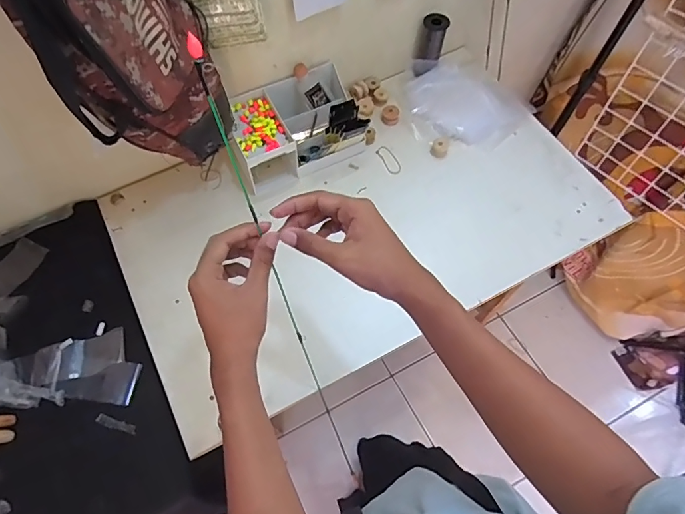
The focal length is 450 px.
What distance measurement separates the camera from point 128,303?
71.6 centimetres

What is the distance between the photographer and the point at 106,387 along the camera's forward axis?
64.4 cm

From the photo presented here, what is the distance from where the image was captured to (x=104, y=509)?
0.59 meters

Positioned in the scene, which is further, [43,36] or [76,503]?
[76,503]

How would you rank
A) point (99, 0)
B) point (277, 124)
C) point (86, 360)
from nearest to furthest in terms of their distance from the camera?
point (99, 0), point (86, 360), point (277, 124)

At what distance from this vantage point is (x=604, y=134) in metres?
1.11

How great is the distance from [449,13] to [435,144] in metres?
0.27

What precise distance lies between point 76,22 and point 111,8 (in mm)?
41

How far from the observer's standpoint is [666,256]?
1157 millimetres

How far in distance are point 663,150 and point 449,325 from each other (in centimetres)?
89.6

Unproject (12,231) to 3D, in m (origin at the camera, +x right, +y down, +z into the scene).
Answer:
(-0.570, -0.044, 0.745)

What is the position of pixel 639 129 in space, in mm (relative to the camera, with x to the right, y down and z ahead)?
(631, -272, 1020)

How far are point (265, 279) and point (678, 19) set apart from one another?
36.97 inches

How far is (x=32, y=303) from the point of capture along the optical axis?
0.70 metres

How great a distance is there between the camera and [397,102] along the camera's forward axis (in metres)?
0.92

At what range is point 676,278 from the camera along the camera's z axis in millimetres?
1184

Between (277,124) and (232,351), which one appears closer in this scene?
(232,351)

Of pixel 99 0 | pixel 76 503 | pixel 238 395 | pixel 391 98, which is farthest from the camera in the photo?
pixel 391 98

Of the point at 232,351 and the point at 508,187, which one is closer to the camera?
the point at 232,351

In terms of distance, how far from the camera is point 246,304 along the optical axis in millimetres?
389

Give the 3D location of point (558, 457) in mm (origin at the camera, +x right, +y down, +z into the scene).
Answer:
(163, 152, 359)

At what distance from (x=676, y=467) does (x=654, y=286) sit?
52.7cm

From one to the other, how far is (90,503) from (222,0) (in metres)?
0.70
